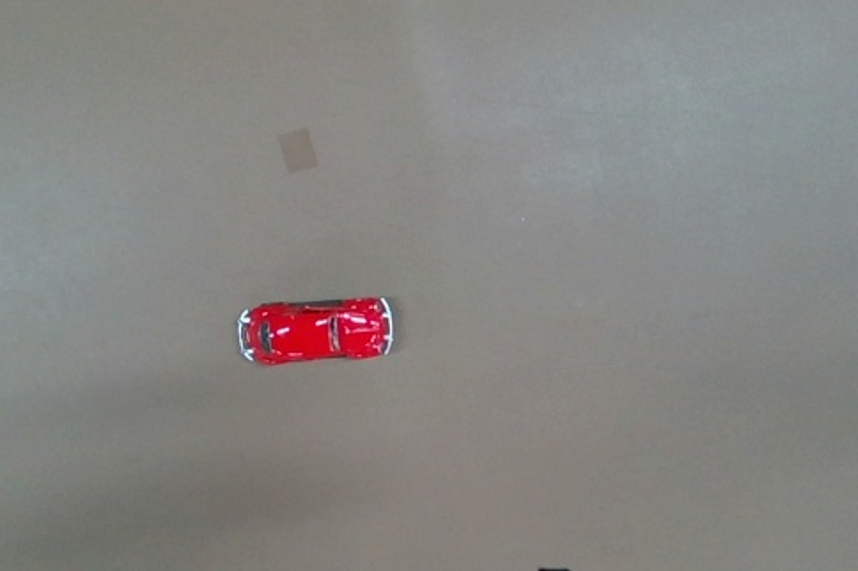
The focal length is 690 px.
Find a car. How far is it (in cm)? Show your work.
Location: (279, 334)
Opposite edges: (238, 335), (392, 327)
Span in the image = sqrt((392 - 238)^2 + (335 - 327)^2) = 154 px
True span ≈ 12.0 cm
Distance from the camera = focal length * true span / span in the image = 690 * 12.0 / 154 = 53.8 cm
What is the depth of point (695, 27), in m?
0.500
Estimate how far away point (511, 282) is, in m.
0.529
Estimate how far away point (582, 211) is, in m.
0.520
